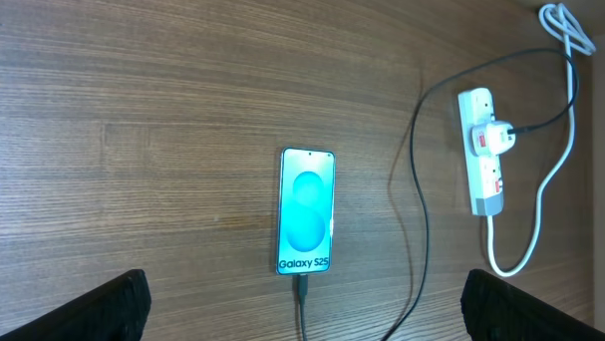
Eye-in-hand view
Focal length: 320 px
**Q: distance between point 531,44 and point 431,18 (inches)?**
Close to 11.2 inches.

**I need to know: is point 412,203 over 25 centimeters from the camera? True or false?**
true

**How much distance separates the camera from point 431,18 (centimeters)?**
Somewhere near 49.6 centimeters.

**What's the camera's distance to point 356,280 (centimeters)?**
About 42.3 centimeters.

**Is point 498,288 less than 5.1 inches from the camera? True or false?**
true

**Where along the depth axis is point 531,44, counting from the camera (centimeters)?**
That's 62.5 centimeters.

